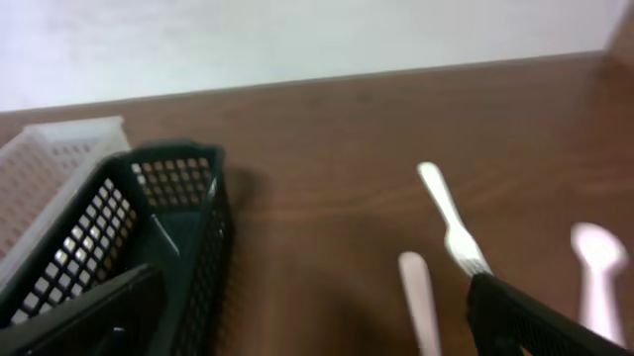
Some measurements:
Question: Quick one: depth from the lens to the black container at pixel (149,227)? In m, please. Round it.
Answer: Depth: 0.36 meters.

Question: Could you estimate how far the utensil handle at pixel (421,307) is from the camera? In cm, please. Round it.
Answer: The camera is 27 centimeters from the utensil handle at pixel (421,307).

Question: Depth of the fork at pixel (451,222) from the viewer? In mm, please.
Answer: 329 millimeters.

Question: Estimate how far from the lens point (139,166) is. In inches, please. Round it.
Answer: Point (139,166) sits about 13 inches away.

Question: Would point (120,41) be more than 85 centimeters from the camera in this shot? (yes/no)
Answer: no

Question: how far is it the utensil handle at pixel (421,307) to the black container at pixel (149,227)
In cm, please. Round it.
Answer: They're about 29 centimeters apart.

